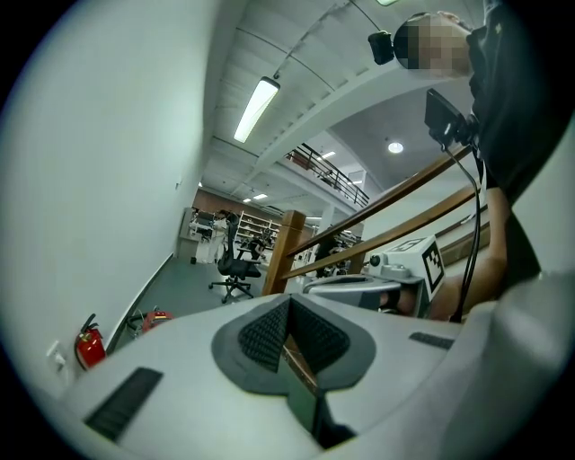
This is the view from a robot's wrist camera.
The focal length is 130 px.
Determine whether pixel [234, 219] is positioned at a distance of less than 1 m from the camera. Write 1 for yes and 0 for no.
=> 0
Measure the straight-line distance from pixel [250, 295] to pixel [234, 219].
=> My estimate is 1.08 m.
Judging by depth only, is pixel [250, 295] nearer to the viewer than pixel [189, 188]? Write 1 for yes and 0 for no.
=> 1
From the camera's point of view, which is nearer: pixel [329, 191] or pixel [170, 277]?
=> Pixel [170, 277] is nearer the lens.
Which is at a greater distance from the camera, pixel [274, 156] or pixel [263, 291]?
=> Pixel [274, 156] is farther.
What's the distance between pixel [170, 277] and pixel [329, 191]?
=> Best guess: 4.14 m.
